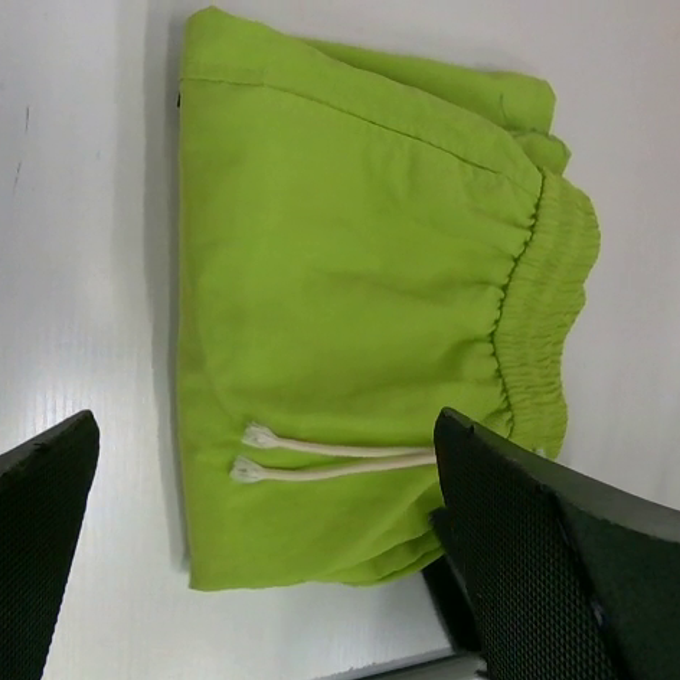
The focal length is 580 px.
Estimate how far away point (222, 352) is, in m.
0.250
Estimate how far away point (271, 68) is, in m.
0.248
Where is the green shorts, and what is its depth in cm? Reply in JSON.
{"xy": [353, 288], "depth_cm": 28.7}
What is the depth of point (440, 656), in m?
0.414
